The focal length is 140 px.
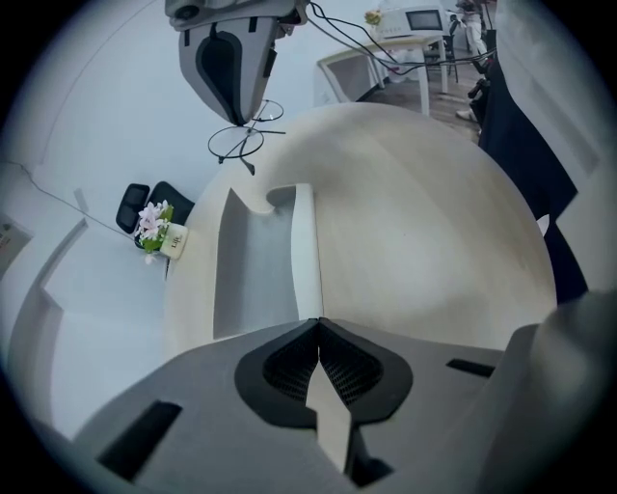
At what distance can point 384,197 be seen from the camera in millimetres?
125

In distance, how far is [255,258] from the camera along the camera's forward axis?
180mm

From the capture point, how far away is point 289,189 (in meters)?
0.17

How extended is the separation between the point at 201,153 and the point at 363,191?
1.31 m

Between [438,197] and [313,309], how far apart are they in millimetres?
145

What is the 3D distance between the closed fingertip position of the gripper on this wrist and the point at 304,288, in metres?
0.03

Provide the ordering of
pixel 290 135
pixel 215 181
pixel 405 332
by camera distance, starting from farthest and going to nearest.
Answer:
pixel 215 181 → pixel 290 135 → pixel 405 332

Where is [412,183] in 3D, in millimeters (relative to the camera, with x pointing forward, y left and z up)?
(115, -94, 59)

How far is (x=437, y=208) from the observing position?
0.10 meters

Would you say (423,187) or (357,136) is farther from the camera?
(357,136)

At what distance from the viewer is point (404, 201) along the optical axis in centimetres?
11.4

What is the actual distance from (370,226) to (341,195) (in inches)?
1.99

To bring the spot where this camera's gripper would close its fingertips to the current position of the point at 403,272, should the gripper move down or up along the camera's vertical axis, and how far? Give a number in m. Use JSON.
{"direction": "up", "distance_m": 0.034}

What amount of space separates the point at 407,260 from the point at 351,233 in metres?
0.05

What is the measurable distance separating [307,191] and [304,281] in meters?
0.10

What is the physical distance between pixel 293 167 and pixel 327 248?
160mm

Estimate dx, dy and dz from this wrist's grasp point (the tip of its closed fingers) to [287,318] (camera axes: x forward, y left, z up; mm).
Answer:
(29, 33, -20)

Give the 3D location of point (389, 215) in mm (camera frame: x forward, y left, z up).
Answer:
(117, -68, 27)

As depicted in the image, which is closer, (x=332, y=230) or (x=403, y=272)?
(x=403, y=272)

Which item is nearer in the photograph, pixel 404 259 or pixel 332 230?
pixel 404 259

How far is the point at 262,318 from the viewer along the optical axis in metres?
0.15

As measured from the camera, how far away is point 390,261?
0.10m

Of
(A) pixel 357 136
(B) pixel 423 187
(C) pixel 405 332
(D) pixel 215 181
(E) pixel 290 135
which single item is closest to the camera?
(C) pixel 405 332

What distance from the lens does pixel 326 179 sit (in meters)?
0.17

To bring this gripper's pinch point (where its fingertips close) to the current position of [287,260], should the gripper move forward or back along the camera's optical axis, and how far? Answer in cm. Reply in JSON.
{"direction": "forward", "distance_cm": 4.5}

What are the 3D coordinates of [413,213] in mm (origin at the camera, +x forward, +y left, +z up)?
(107, -85, 28)

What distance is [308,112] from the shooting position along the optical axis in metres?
0.29
